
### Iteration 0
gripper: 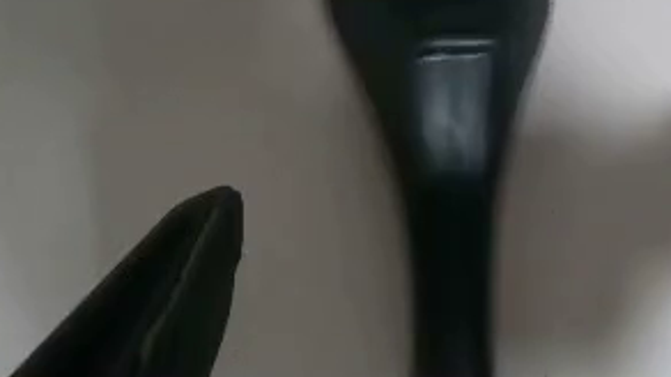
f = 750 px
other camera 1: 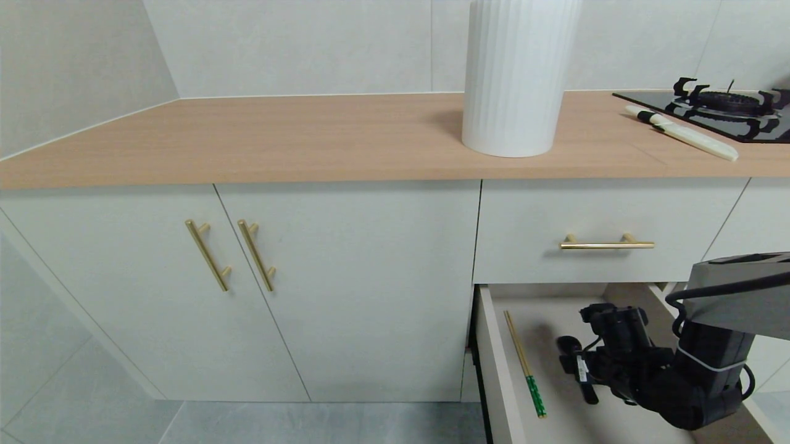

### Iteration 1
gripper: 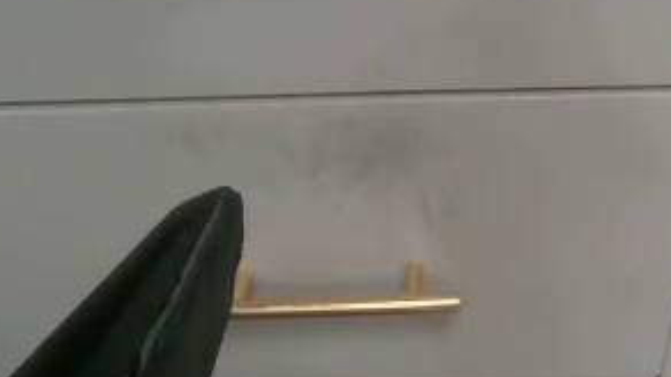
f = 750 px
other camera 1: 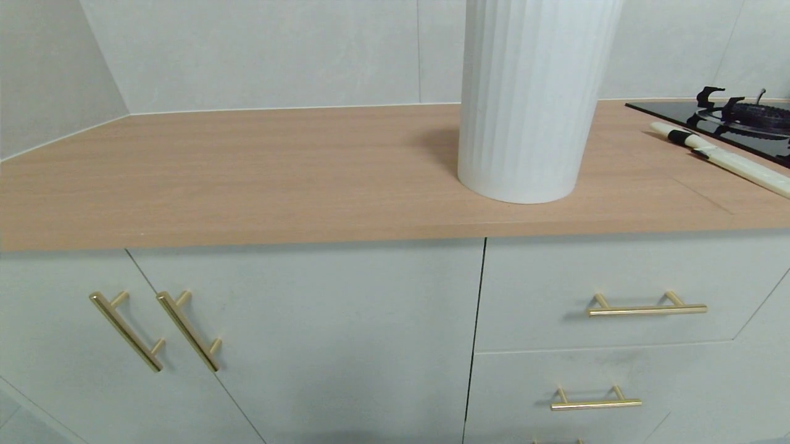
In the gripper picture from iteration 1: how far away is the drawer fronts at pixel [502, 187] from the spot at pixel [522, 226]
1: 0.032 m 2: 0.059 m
1: 0.032 m
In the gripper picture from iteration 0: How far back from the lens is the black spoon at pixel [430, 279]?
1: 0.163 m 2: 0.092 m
1: 0.163 m
